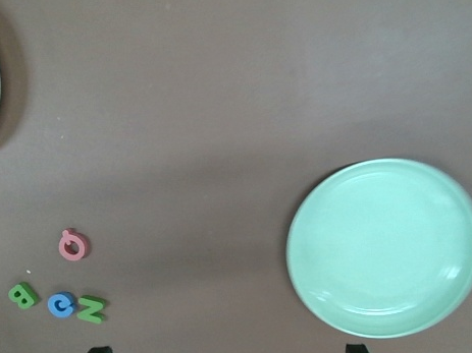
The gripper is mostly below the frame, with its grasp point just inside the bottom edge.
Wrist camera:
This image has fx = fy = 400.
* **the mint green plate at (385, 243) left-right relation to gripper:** Right.
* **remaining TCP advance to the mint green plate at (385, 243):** 266 mm.
